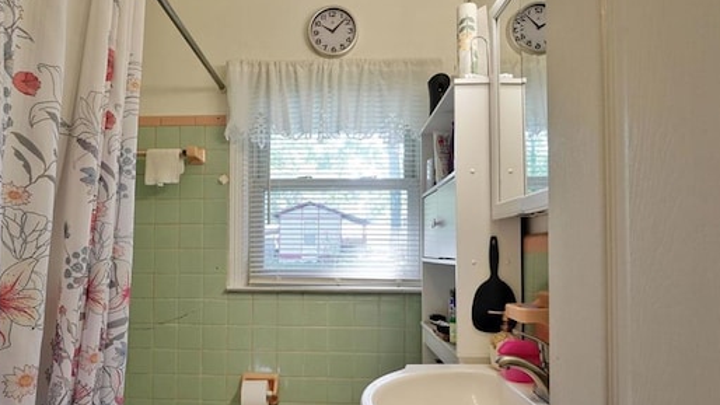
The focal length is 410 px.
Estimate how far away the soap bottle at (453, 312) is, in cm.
136.1
